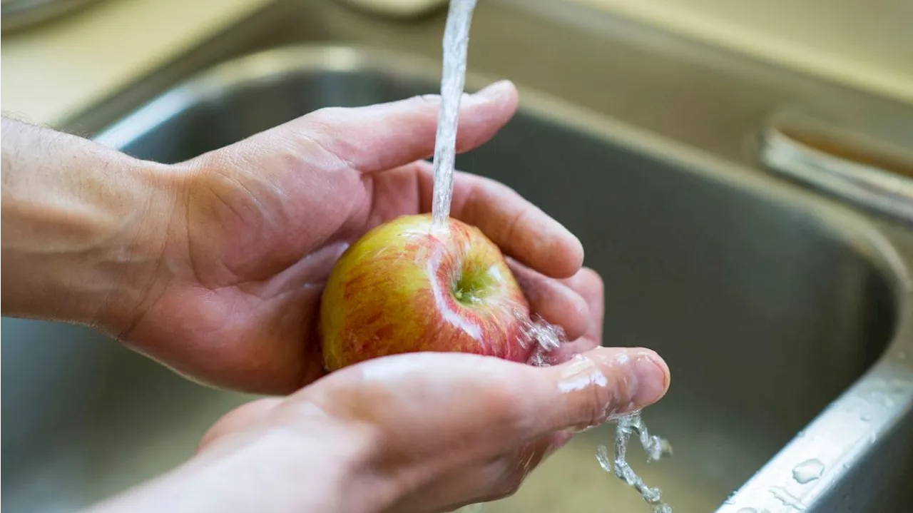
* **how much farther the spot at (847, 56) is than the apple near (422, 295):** 18.0 centimeters.
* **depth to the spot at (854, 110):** 66.6 centimeters.
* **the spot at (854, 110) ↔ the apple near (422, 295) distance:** 26.0 centimeters.
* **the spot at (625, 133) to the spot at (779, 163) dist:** 7.1 centimeters.
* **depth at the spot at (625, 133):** 66.2 centimeters.
